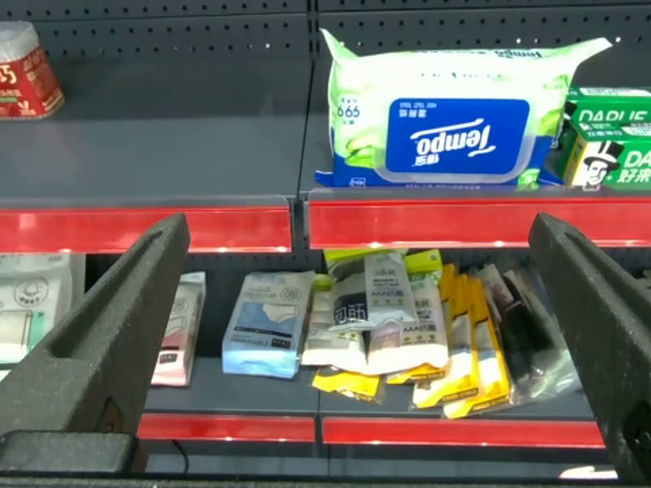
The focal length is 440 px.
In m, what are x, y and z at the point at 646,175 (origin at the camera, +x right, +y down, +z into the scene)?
(0.239, -0.051, 0.337)

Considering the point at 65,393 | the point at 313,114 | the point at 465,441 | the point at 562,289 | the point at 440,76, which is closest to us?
the point at 65,393

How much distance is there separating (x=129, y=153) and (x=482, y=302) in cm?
54.6

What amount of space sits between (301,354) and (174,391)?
0.201 metres

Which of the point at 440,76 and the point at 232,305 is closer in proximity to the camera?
the point at 440,76

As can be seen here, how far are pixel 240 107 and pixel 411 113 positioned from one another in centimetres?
24.0

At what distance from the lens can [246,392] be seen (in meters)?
0.675

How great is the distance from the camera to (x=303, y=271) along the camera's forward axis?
798mm

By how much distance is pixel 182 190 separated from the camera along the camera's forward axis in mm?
371

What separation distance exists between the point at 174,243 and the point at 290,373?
58.9 centimetres

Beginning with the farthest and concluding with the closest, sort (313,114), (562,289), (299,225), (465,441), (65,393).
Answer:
(465,441)
(313,114)
(299,225)
(562,289)
(65,393)

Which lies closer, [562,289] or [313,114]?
[562,289]

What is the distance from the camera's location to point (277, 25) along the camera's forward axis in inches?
21.36

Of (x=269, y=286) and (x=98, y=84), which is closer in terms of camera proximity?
(x=98, y=84)

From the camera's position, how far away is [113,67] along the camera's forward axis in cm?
56.5

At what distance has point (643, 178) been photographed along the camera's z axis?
1.110 ft

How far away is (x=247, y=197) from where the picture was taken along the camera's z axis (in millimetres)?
360

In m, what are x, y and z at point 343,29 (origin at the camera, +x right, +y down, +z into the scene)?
(0.022, -0.260, 0.544)

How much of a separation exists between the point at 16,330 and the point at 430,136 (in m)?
0.710

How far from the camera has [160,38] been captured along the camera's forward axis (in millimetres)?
558

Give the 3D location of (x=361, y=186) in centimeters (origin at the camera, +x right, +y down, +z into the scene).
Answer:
(2.7, -4.4, 34.0)

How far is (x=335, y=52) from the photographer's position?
29.1cm

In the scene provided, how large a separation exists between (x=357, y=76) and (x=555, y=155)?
175 mm
